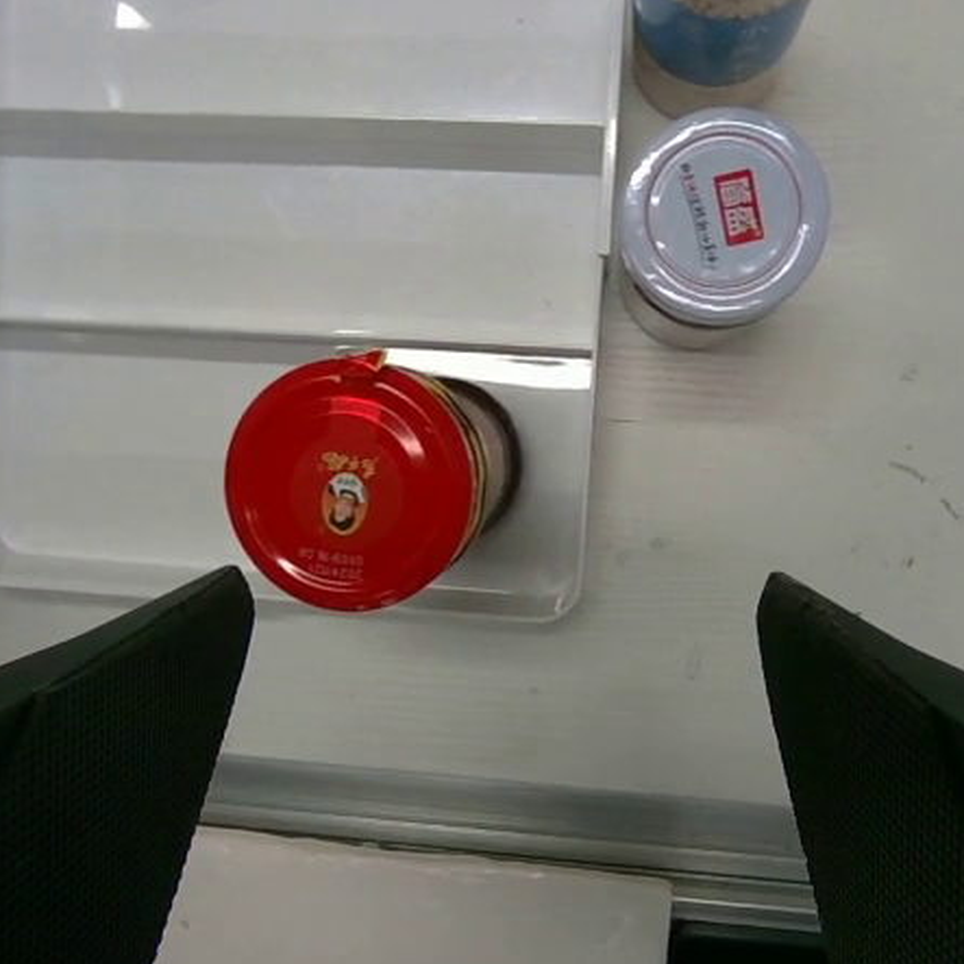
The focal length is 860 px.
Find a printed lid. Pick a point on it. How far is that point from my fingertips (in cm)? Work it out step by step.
Where the fingertips would meet: pixel (501, 593), depth ≈ 14.9 cm
Printed lid: pixel (723, 214), depth ≈ 24.3 cm
Ahead = object depth - fingertip depth = 24.3 - 14.9 = 9.4 cm
Right of the fingertips ≈ 5.9 cm
Down from the fingertips ≈ -9.8 cm
Straight-line distance = sqrt(ahead^2 + right^2 + down^2) = sqrt(9.4^2 + 5.9^2 + (-9.8)^2) = 14.8 cm
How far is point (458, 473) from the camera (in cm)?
21.4
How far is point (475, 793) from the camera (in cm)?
36.9
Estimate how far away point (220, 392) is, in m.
0.358
